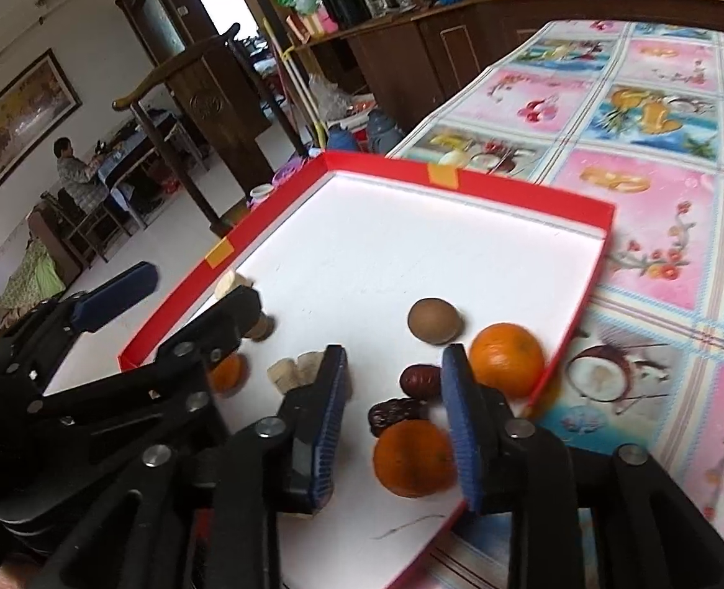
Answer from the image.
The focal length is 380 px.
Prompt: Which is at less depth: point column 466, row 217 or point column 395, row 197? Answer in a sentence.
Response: The nearer one is point column 466, row 217.

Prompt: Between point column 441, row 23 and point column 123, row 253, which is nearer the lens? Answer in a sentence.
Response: Point column 441, row 23 is in front.

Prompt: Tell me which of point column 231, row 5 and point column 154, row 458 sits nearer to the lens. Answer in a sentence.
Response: That would be point column 154, row 458.

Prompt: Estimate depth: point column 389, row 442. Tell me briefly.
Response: Close to 14.4 cm.

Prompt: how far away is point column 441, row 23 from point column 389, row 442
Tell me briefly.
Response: Estimated: 147.9 cm.

